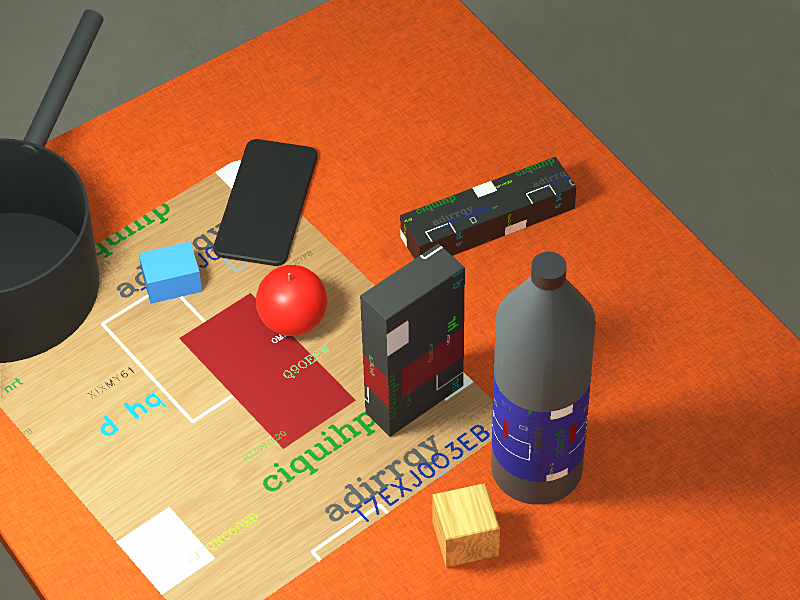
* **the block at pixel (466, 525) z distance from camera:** 2.10 m
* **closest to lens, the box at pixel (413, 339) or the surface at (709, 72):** The box at pixel (413, 339)
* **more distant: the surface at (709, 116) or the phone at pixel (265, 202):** The surface at (709, 116)
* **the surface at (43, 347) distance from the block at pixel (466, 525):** 0.48 m
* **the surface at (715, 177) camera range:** 3.40 m
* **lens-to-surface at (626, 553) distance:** 2.14 m
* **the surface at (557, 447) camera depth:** 2.10 m
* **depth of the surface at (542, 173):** 2.37 m
